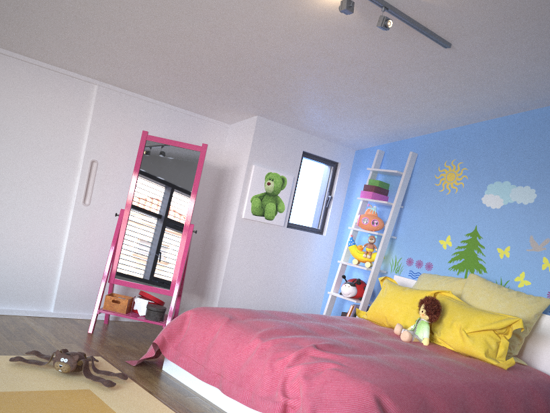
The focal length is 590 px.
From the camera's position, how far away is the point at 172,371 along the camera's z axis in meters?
3.53

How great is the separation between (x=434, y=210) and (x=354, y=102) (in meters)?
1.14

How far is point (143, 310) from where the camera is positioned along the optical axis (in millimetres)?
4276

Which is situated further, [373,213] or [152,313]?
[373,213]

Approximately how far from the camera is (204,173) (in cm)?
506

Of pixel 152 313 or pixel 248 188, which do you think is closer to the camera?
pixel 152 313

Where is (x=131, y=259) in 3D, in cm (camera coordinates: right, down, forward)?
(-104, 39, 431)

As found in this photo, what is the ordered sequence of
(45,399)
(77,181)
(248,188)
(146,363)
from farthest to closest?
(248,188) → (77,181) → (146,363) → (45,399)

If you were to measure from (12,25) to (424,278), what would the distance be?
10.8 ft

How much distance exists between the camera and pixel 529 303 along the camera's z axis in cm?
391

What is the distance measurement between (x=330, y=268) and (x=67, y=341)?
263cm

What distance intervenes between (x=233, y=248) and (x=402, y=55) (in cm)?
207

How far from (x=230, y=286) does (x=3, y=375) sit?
2224mm

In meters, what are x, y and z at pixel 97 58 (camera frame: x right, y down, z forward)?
(-1.17, -0.97, 4.00)

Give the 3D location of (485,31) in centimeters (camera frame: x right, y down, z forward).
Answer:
(117, -96, 335)

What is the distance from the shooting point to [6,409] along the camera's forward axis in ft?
8.26

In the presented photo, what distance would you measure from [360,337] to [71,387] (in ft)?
5.52

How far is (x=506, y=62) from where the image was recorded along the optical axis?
3693 millimetres

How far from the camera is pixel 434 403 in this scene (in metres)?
2.77

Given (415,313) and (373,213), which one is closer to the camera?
(415,313)

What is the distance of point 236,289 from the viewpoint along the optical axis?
495 centimetres

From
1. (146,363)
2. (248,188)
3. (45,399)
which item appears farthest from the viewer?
(248,188)

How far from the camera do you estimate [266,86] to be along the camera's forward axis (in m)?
4.29
